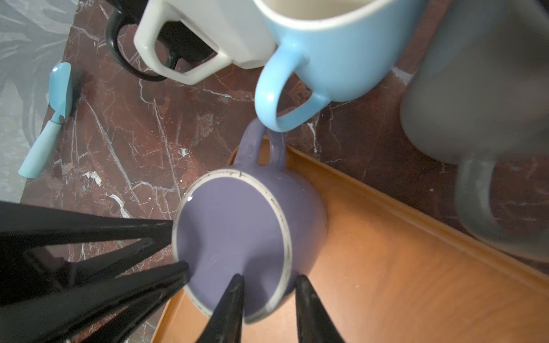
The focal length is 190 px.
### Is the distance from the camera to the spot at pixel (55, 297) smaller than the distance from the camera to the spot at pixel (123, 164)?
yes

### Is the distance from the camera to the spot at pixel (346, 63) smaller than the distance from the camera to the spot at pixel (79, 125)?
yes

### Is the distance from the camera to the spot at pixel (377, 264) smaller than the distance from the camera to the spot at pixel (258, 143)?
no

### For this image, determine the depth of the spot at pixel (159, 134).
Depth: 10.0 inches.

